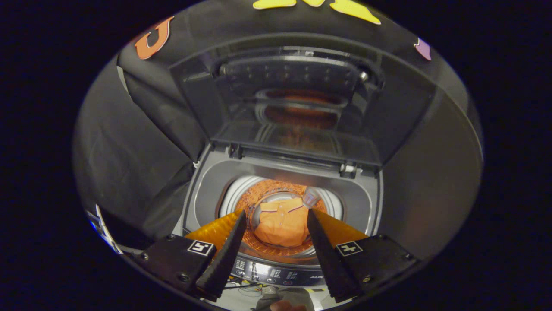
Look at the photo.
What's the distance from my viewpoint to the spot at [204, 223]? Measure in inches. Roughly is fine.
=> Maybe 9 inches.
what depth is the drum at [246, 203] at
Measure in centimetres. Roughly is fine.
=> Maybe 29 centimetres.
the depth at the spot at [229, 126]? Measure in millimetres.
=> I'd estimate 230 millimetres.
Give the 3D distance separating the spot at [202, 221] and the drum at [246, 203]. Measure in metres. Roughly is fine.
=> The distance is about 0.11 metres.
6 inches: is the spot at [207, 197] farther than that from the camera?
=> yep
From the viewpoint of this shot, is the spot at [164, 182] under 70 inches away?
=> yep
